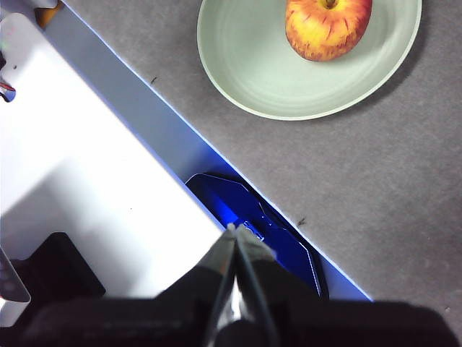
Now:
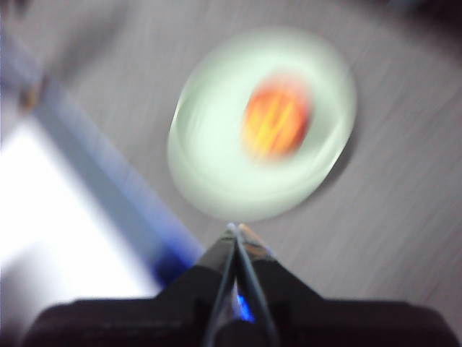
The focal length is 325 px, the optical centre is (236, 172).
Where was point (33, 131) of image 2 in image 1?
[47, 40]
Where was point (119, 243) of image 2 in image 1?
[149, 162]
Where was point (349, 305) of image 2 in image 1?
on the gripper
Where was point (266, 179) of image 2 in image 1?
[310, 89]
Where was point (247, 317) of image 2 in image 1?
on the gripper
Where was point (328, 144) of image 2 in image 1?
[391, 42]
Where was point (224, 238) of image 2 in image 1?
on the gripper
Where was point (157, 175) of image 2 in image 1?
[184, 87]
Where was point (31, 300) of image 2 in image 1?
[68, 217]
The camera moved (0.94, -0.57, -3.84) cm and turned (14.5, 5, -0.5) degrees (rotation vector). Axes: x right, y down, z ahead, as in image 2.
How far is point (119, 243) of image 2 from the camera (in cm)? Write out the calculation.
In image 1: (149, 162)
Lens distortion: small
Without the rotation = (149, 162) rotated by (-14.5, -5, 0.5) degrees = (115, 245)
Shift in x = 115 - 119 = -4 px, too small to triangulate
Depth by eye ≈ 36.2 cm
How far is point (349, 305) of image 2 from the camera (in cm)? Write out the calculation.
In image 1: it moves with the camera, so can't triangulate
Depth by eye ≈ 5.8 cm
